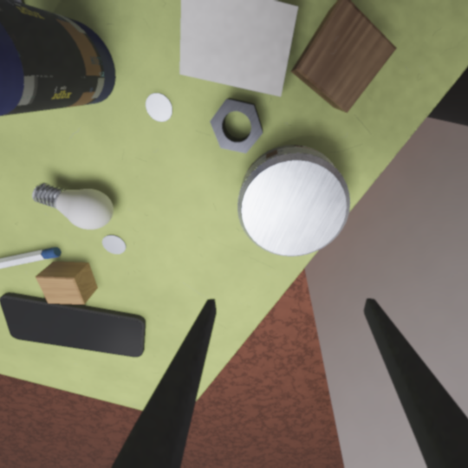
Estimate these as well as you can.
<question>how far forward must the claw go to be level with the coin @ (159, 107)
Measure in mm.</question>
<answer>113mm</answer>
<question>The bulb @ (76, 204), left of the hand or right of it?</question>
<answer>Left</answer>
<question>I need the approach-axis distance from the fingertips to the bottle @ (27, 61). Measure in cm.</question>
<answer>3.9cm</answer>
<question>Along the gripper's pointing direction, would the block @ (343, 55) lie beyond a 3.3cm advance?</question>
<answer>Yep</answer>
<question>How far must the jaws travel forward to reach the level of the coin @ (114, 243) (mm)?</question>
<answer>113mm</answer>
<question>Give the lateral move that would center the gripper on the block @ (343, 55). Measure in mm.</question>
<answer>Right by 30mm</answer>
